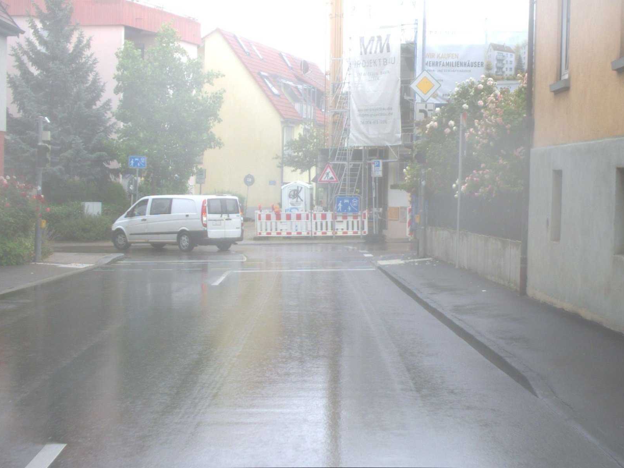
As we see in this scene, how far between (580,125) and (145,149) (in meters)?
39.1

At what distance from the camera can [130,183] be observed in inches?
2413

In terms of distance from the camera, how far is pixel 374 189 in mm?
51295

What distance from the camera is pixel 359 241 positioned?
167ft

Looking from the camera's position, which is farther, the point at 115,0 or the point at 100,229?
the point at 115,0

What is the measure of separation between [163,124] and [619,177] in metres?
42.0

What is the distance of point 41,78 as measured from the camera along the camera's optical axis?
54923 millimetres

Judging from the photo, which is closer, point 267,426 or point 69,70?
point 267,426

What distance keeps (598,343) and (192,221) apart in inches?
1231

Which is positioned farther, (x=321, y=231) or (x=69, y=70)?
(x=69, y=70)

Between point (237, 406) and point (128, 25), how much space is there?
5487cm

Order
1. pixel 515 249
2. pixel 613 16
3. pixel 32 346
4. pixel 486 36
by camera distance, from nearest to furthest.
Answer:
pixel 613 16 → pixel 515 249 → pixel 32 346 → pixel 486 36

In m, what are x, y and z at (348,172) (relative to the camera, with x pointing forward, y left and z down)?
(51.03, -1.40, -2.34)

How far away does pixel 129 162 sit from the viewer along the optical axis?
6329 cm

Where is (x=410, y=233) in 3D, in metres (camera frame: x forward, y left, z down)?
(51.17, -3.78, -0.02)

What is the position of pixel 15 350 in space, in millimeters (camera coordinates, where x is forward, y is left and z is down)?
(32084, 7088, 2752)

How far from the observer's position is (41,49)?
197 ft

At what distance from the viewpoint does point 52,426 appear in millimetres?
9246

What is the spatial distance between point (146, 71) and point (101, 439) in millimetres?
47426

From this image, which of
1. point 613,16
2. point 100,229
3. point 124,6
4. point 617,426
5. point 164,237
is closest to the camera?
point 617,426

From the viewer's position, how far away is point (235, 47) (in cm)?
7722

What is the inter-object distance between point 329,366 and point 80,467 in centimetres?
4340

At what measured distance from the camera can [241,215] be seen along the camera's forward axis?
43.6m
